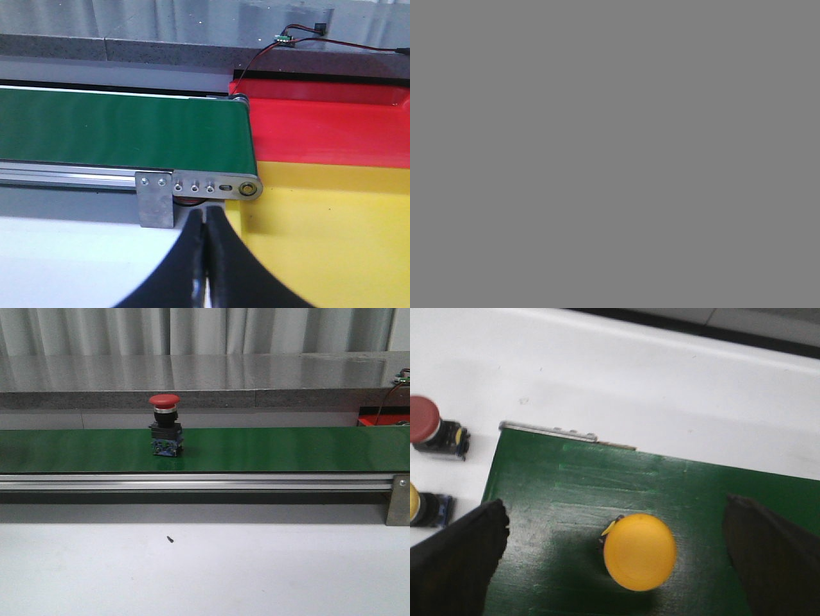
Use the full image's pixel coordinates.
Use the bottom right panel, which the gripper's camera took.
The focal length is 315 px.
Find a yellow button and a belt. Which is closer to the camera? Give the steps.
Yellow button: pixel (640, 552), depth ≈ 15.8 cm
Belt: pixel (571, 482), depth ≈ 24.3 cm
Comparison: 15.8 < 24.3
Closer to the camera: yellow button
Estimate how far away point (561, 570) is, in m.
0.225
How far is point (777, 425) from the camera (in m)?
0.346
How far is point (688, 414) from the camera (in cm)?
34.1
